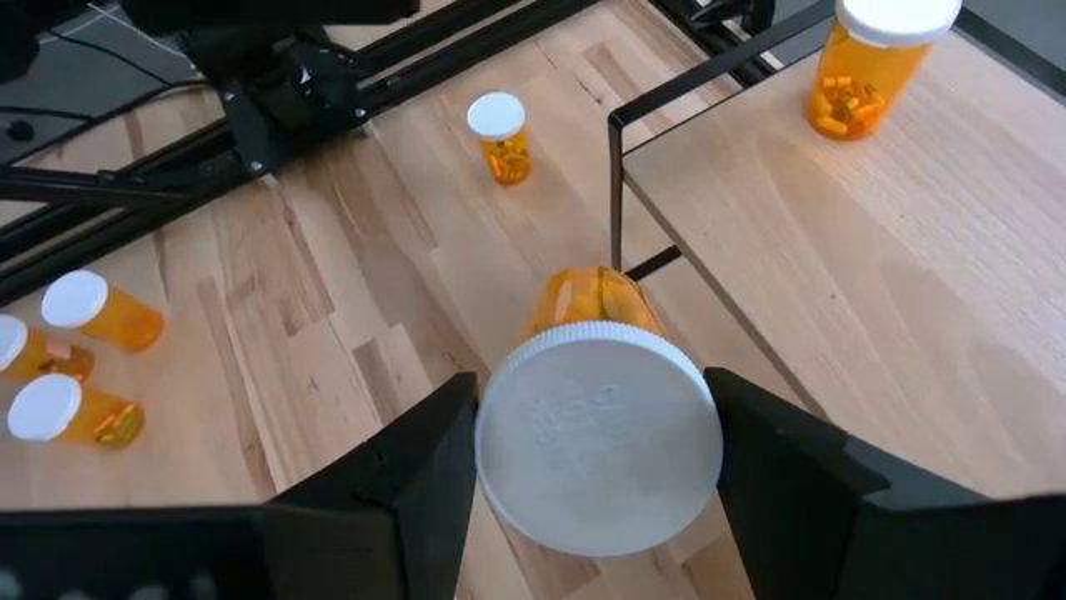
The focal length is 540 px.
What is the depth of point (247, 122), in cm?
49.5
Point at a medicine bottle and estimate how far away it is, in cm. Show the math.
Pixel: (602, 437)
Opposite edges: (503, 360), (713, 491)
Size in pixels = √((713 − 503)² + (491 − 360)²) = 248 px
Actual size ≈ 4.3 cm
Depth = focal length × actual size / size in pixels = 540 × 4.3 / 248 = 9.4 cm
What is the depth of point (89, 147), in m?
0.556
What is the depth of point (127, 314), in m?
0.423
